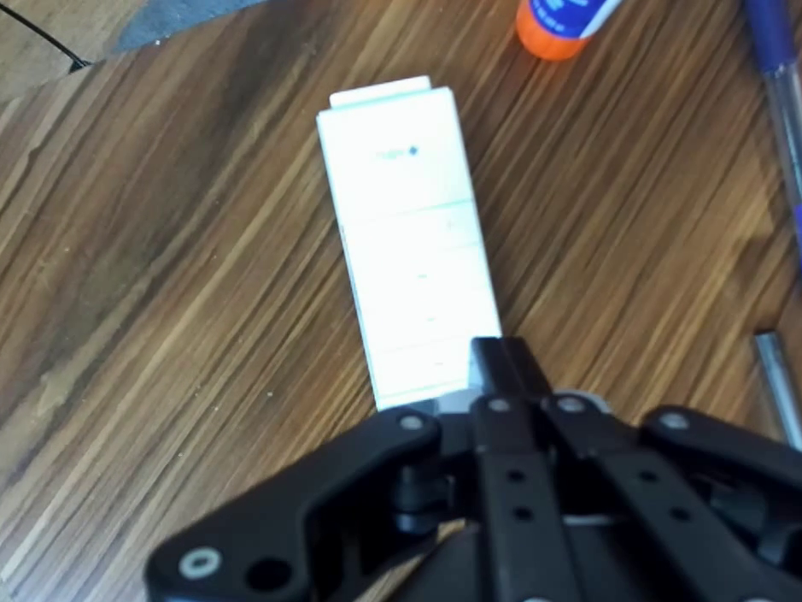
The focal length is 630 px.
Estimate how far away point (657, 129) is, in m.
0.219
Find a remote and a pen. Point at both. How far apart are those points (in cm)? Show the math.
Remote: at (403, 231), depth ≈ 19.9 cm
Pen: at (793, 145), depth ≈ 21.3 cm
Difference in the image plane ≈ 13.6 cm
Depth difference = 21.3 − 19.9 = 1.4 cm
Total distance = √(difference in the image plane² + depth difference²) = √(13.6² + 1.4²) = 13.7 cm
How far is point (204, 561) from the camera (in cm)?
8.5
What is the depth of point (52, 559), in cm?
20.9
